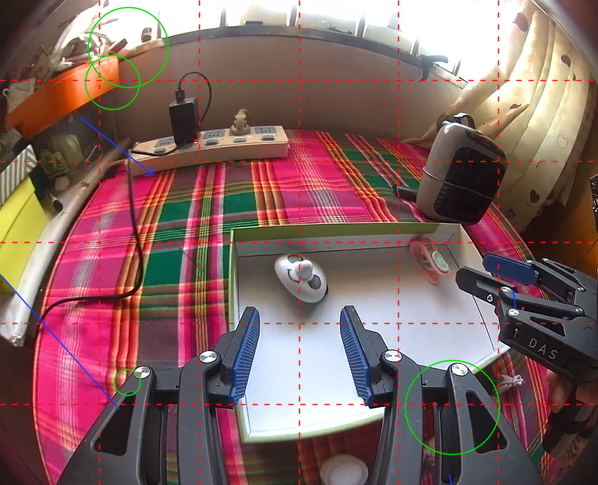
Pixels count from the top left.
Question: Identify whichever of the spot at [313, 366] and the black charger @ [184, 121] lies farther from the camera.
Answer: black charger @ [184, 121]

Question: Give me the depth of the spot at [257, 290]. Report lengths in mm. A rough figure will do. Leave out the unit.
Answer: 176

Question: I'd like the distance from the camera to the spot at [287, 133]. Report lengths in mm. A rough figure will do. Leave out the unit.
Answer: 384

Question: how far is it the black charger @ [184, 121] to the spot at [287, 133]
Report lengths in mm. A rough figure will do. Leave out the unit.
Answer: 194

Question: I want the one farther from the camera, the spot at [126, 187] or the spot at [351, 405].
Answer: spot at [126, 187]

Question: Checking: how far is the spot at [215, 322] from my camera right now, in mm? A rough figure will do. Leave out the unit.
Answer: 158

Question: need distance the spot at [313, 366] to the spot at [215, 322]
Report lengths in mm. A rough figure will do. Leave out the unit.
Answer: 78

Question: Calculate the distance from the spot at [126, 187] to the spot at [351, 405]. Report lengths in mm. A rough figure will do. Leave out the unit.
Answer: 365

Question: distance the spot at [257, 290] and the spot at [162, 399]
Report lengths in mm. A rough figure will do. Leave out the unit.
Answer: 120

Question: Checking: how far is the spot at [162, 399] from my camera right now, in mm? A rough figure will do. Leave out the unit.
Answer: 60

